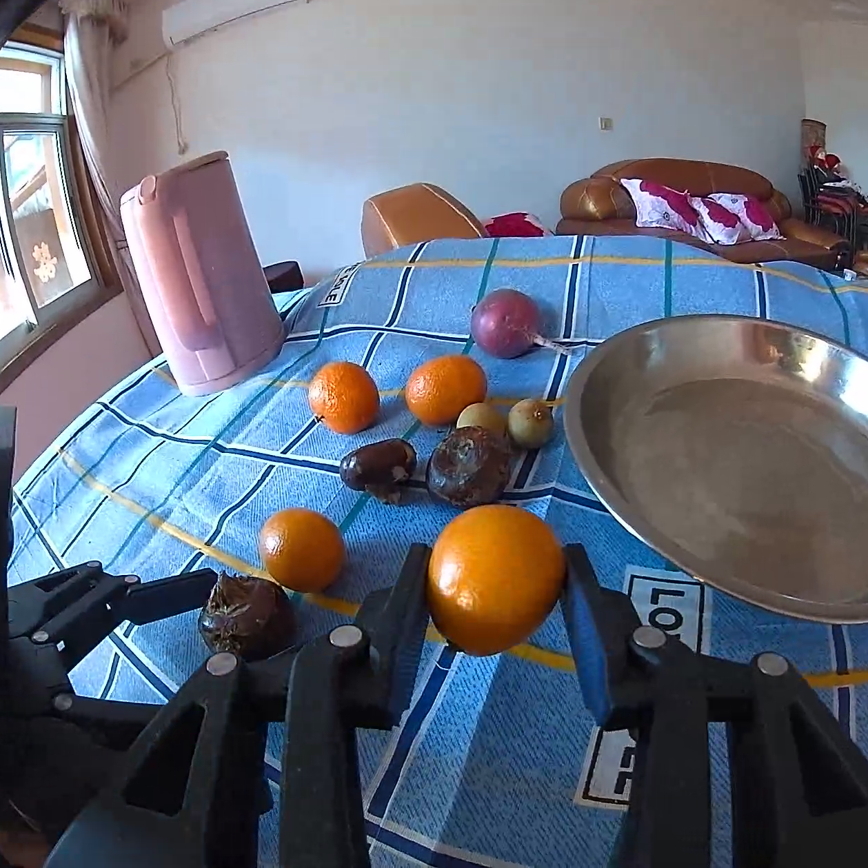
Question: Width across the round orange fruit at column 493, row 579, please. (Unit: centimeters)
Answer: 3.4

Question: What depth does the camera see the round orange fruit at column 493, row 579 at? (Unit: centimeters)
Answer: 9.5

